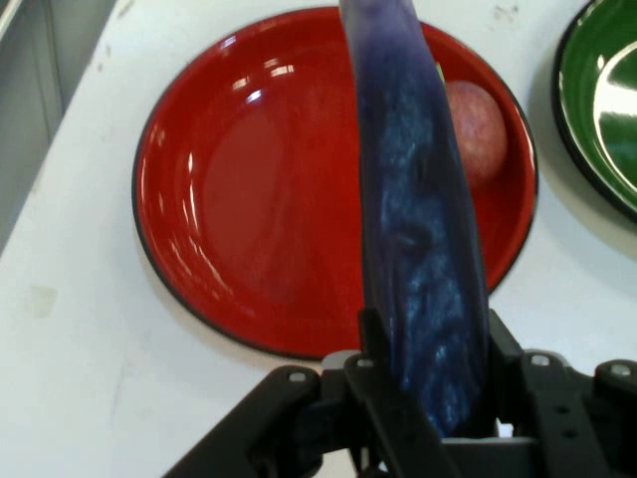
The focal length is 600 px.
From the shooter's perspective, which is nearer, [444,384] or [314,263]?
[444,384]

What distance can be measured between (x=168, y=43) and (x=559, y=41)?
279 mm

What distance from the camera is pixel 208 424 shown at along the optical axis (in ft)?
1.150

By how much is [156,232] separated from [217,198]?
1.98 inches

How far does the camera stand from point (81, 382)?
36.4cm

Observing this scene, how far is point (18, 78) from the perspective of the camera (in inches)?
26.62

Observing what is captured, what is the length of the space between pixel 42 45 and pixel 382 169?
0.678 m

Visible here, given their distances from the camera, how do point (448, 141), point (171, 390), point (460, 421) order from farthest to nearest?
point (171, 390), point (448, 141), point (460, 421)

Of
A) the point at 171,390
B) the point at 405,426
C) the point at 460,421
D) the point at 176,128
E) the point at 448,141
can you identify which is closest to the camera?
the point at 405,426

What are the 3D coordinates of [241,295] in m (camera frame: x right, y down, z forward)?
(-0.048, 0.035, 0.372)

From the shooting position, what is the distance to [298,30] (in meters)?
0.415

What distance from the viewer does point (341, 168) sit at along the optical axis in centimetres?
40.3

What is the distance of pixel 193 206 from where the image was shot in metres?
0.396

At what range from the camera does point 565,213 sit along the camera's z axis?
1.255 feet

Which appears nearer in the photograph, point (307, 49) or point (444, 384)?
point (444, 384)

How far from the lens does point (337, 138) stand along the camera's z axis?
41.1 centimetres

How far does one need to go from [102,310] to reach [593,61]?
361 millimetres

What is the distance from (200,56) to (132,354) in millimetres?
198

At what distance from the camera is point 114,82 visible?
1.462 ft

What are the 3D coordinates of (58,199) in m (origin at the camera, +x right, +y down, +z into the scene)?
(-0.177, -0.026, 0.412)

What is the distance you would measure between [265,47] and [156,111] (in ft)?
0.288

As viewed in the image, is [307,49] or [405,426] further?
[307,49]

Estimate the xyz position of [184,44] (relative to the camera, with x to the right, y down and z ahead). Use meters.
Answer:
(-0.101, -0.146, 0.455)
